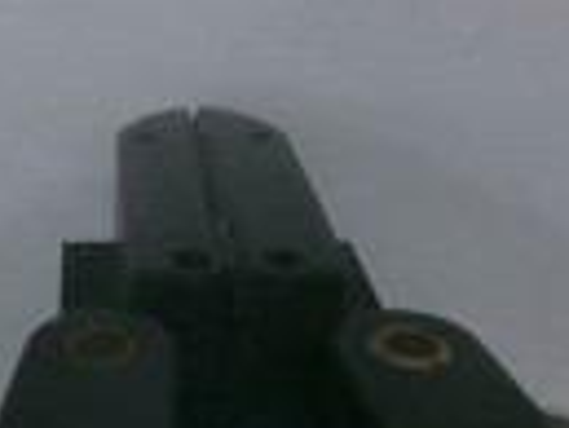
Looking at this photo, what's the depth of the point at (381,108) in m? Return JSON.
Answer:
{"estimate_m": 0.10}
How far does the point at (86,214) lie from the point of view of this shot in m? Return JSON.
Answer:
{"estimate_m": 0.10}
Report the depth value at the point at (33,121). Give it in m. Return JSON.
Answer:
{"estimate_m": 0.10}
